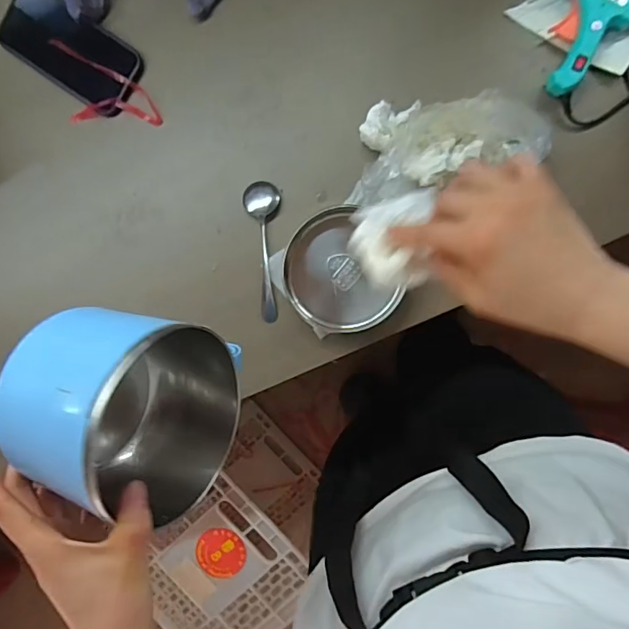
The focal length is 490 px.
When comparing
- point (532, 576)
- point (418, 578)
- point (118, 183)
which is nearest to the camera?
point (532, 576)

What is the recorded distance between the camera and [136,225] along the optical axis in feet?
1.921

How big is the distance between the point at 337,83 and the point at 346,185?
0.114 meters

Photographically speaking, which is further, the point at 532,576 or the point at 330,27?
the point at 330,27

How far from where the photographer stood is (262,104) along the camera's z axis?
578mm

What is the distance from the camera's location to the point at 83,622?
0.274 m

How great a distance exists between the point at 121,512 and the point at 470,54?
0.557 m

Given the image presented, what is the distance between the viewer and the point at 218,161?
578mm

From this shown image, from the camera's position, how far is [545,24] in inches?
21.67

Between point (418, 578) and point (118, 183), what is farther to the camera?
point (118, 183)

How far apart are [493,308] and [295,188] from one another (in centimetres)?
31.3

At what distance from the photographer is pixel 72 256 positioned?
0.587m

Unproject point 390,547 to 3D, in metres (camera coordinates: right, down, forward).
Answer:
(0.057, 0.179, 0.371)

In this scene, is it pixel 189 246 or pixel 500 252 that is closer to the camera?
pixel 500 252

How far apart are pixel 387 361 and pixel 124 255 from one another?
2.569 ft

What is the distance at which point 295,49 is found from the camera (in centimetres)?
57.5

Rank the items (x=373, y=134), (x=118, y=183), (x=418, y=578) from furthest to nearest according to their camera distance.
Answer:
1. (x=118, y=183)
2. (x=373, y=134)
3. (x=418, y=578)

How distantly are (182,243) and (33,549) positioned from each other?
37.3 cm

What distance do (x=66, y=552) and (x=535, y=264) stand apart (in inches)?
12.92

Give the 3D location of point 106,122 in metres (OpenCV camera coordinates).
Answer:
(-0.245, -0.222, 0.580)

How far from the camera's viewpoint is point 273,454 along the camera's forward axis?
1353mm

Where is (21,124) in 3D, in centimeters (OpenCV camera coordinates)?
(-38.2, -24.4, 63.5)

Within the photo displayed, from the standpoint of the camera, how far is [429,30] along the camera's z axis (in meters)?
0.567
